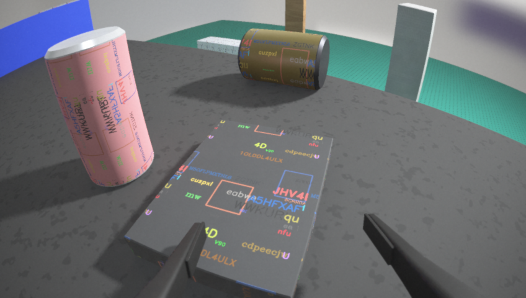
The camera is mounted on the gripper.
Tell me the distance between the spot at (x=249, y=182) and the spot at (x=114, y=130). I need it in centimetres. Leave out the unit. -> 11
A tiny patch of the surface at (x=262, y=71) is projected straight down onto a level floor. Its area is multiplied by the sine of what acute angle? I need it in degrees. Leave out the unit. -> 16
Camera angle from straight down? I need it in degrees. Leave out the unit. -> 54
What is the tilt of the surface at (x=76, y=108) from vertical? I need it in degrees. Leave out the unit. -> 0
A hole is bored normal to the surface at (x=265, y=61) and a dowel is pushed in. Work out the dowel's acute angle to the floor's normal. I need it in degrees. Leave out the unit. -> 83
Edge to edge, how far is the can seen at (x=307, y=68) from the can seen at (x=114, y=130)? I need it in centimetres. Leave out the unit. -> 16
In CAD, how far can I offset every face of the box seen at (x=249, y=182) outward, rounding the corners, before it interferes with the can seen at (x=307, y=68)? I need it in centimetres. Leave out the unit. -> 11
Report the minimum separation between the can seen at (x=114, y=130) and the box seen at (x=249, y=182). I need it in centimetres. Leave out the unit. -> 4
